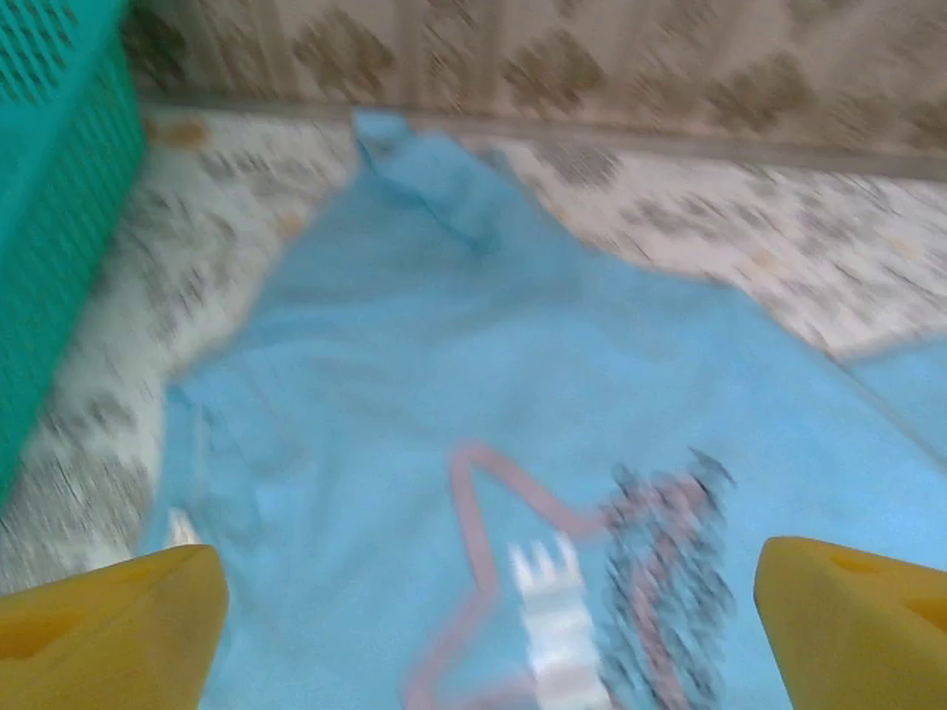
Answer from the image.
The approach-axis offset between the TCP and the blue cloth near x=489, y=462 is 18.4 cm.
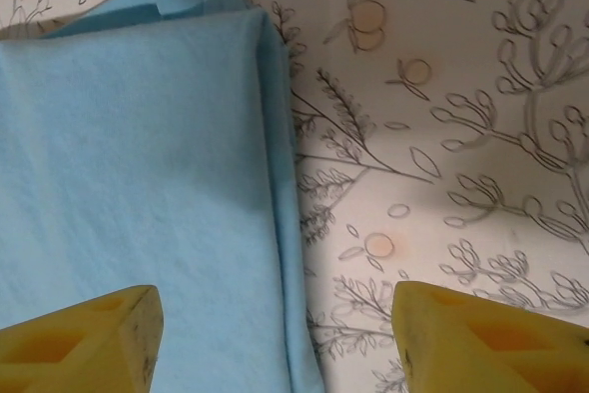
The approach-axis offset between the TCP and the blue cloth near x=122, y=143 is 5.0 cm.
